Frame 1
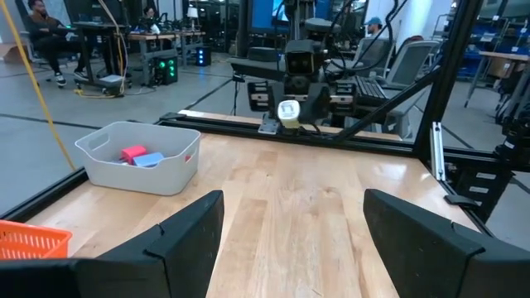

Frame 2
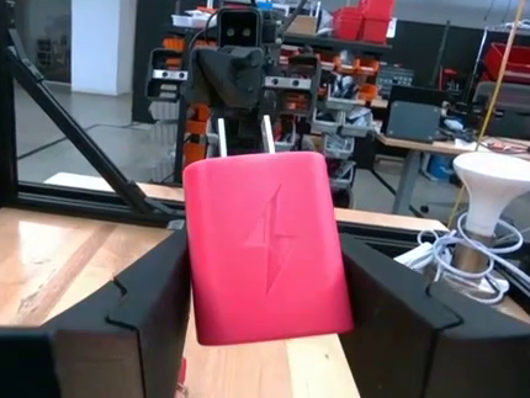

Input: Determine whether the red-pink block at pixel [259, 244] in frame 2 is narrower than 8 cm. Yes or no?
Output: Yes
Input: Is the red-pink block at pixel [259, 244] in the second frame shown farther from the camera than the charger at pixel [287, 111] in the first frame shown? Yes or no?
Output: No
